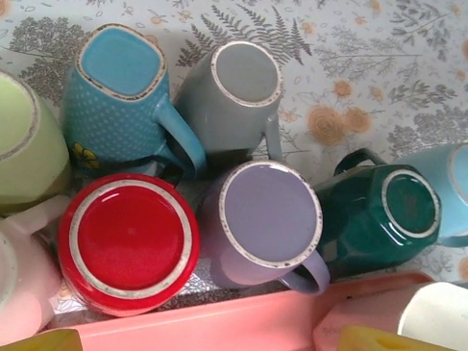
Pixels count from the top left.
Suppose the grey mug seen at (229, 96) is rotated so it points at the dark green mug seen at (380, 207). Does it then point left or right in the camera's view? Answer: right
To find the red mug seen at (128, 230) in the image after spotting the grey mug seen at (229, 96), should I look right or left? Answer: left
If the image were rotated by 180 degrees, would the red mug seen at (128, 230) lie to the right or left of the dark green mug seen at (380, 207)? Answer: right
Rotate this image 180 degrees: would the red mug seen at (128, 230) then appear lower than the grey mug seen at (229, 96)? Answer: no
